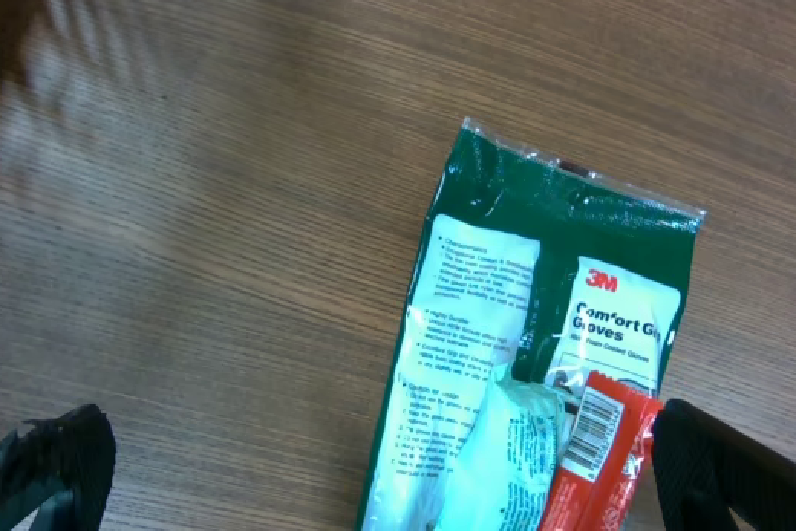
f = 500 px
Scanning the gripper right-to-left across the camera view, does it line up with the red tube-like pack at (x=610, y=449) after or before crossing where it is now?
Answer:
Before
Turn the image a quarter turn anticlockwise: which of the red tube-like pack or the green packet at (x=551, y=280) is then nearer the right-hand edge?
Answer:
The red tube-like pack
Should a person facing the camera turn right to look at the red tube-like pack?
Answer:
No
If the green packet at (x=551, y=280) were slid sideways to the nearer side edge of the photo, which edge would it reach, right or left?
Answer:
Right
